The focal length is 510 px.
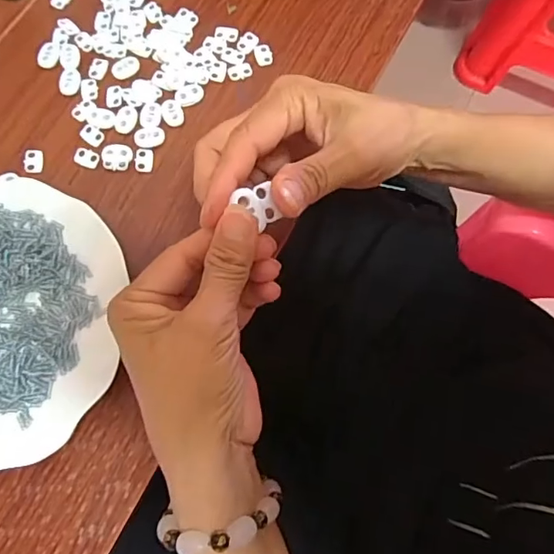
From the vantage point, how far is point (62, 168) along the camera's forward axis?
1.210 feet

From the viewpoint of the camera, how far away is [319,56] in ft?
1.33

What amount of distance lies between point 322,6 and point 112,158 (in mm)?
220

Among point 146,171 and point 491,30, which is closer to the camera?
point 146,171

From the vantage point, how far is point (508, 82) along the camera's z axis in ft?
3.42

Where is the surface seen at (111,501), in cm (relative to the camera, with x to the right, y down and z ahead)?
(-10.1, 13.6, 30.5)

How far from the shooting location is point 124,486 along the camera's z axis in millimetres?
308

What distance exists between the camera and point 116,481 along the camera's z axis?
30.9 centimetres

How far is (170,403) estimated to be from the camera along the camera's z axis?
214mm

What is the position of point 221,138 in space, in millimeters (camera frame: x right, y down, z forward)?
(-30, -74, 271)

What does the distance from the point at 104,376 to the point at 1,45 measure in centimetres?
29.2

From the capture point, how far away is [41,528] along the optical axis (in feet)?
0.99

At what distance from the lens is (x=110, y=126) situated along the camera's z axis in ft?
1.24

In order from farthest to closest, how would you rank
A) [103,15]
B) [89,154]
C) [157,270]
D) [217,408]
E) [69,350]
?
[103,15] → [89,154] → [69,350] → [157,270] → [217,408]

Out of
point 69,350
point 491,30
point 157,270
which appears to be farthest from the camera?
point 491,30

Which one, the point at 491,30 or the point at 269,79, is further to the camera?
the point at 491,30

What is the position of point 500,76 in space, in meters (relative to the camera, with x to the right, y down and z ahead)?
(0.422, -0.381, 0.985)

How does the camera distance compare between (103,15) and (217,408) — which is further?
(103,15)

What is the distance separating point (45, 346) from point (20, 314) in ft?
0.10

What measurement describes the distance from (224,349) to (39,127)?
0.27 metres

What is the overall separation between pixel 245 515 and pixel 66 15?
0.41m

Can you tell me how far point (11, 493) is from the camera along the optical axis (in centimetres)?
30.4

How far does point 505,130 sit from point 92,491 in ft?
1.12
